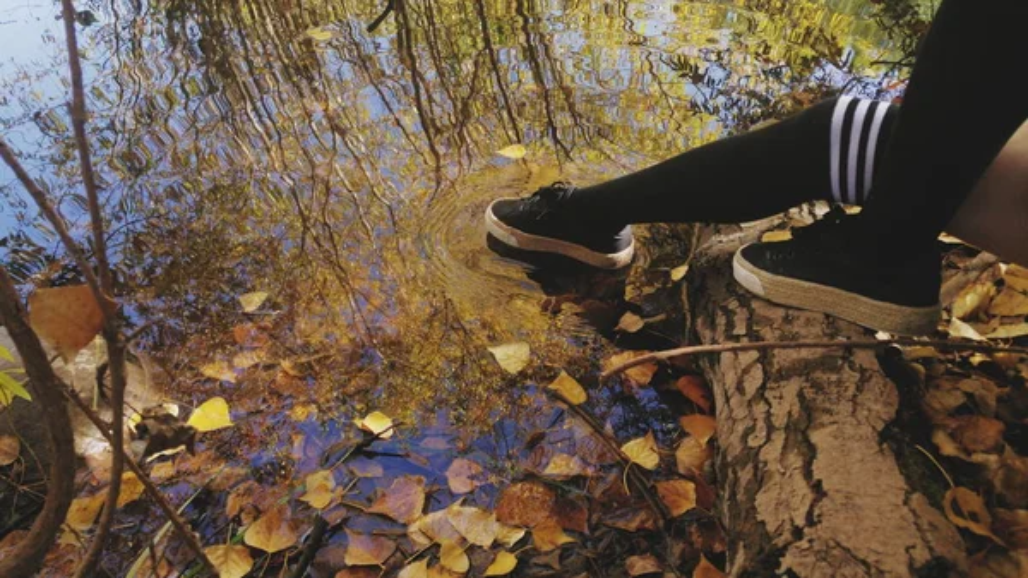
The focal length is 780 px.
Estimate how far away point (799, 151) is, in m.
0.898
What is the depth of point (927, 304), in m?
0.868
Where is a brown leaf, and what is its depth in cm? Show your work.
Position in the image: (65, 318)
Opposite edges: (29, 295), (95, 337)
Span in the image = sqrt((95 - 29)^2 + (337 - 295)^2) = 78 px
True span ≈ 5.0 cm
Depth = focal length * true span / span in the image = 780 * 5.0 / 78 = 50.0 cm
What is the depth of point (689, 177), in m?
1.006
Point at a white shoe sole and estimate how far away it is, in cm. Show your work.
Position in the image: (835, 301)
Opposite edges: (732, 271), (934, 328)
Span in the image = sqrt((934 - 732)^2 + (328 - 271)^2) = 210 px
True span ≈ 24.2 cm
Depth = focal length * true span / span in the image = 780 * 24.2 / 210 = 89.9 cm
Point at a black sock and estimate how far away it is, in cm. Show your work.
Position in the image: (754, 168)
Opposite edges: (569, 206), (888, 131)
Span in the image = sqrt((888 - 569)^2 + (206 - 131)^2) = 328 px
True span ≈ 39.4 cm
Depth = focal length * true span / span in the image = 780 * 39.4 / 328 = 93.7 cm
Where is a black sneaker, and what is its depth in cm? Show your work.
Position in the image: (845, 276)
Opposite edges: (735, 254), (938, 295)
Span in the image = sqrt((938 - 735)^2 + (295 - 254)^2) = 207 px
True span ≈ 23.7 cm
Depth = focal length * true span / span in the image = 780 * 23.7 / 207 = 89.3 cm
